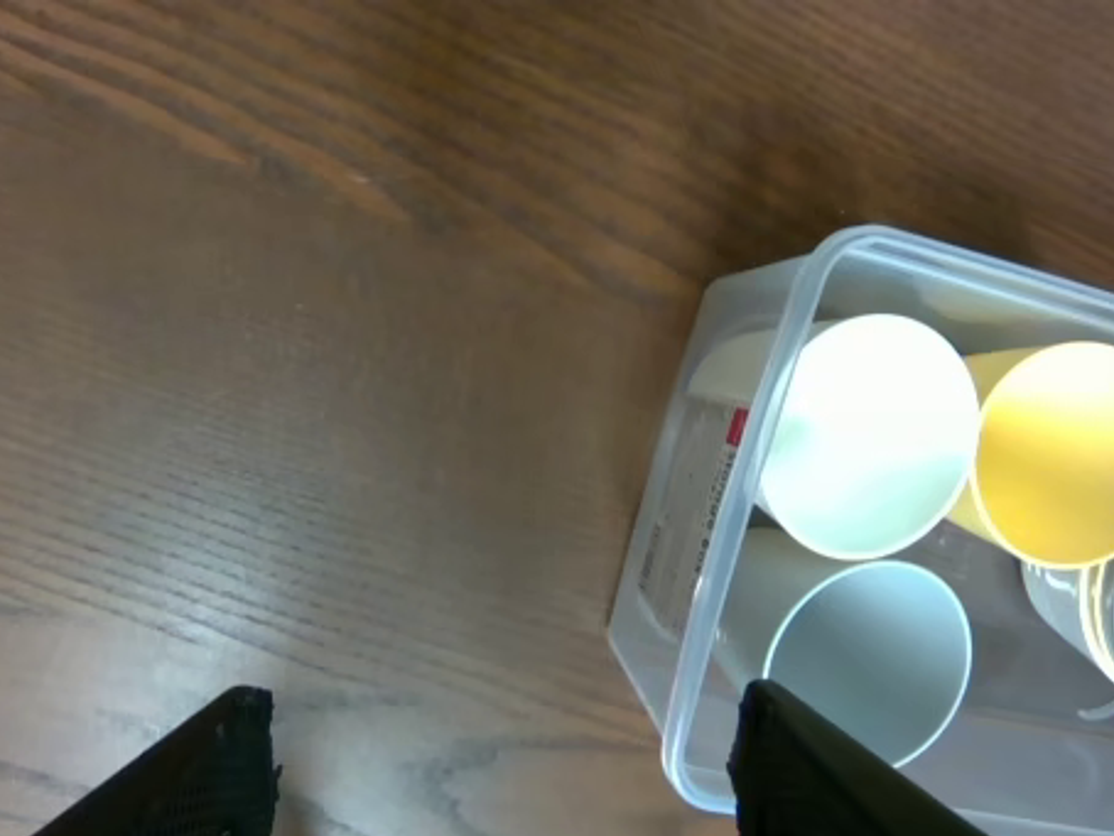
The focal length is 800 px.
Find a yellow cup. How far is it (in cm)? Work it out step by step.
Pixel: (1073, 479)
Opposite edges: (1056, 568), (1081, 343)
Span in pixels = sqrt((1081 - 1056)**2 + (568 - 343)**2) = 226 px
Physical span ~ 7.6 cm
Distance from the camera = focal length * physical span / span in pixels = 800 * 7.6 / 226 = 26.9 cm
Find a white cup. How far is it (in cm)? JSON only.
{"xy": [842, 628], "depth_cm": 29.4}
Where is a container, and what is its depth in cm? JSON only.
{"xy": [1105, 785], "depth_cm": 35.8}
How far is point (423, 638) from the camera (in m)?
0.329
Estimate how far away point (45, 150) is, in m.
0.276
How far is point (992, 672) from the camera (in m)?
0.380
